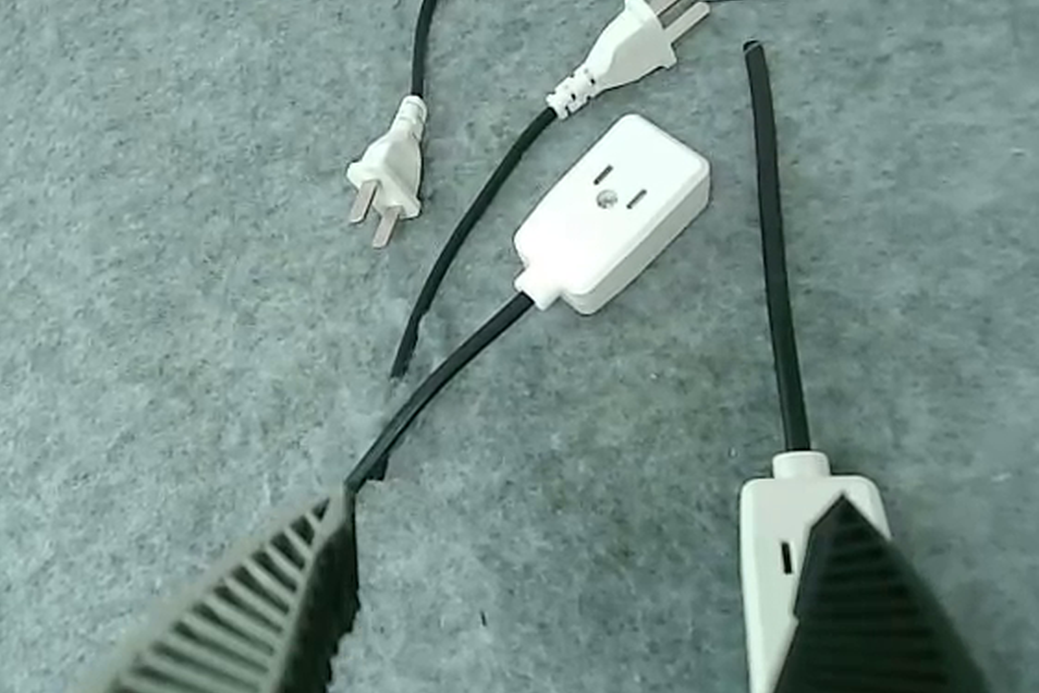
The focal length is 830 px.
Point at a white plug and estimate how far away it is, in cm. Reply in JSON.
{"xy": [622, 204], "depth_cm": 22.5}
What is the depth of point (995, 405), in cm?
19.8
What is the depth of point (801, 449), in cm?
20.0
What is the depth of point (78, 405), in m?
0.28
